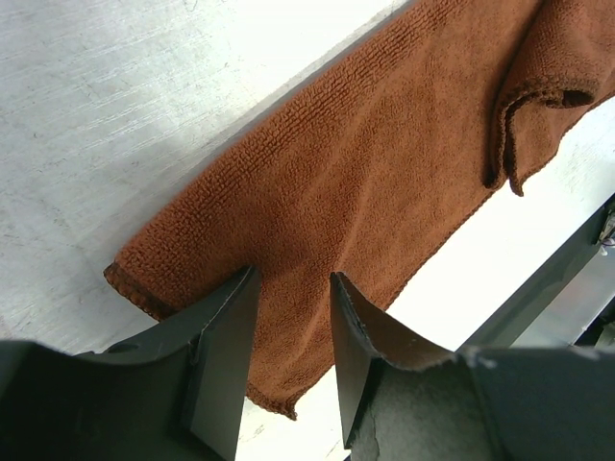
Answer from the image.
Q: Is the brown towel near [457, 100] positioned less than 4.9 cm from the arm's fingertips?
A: no
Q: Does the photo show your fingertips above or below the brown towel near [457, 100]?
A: below
